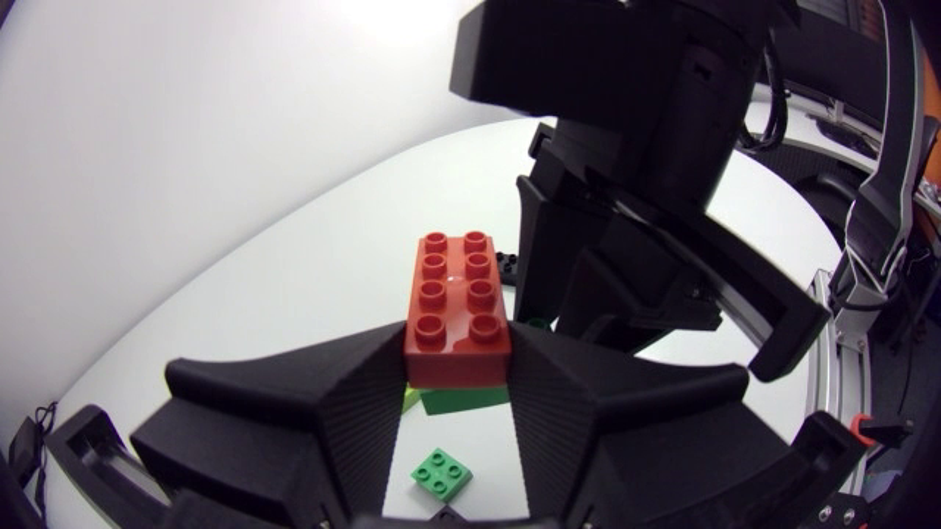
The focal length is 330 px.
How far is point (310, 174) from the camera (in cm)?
68.1
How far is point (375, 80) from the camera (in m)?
0.719
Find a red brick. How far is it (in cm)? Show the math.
Position in the image: (459, 294)
Edge pixels: (408, 310), (503, 310)
Apparent span = 503 - 408 = 95 px
Actual span ≈ 3.1 cm
Distance = focal length · actual span / apparent span = 330 · 3.1 / 95 = 10.8 cm
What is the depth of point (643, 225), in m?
0.083
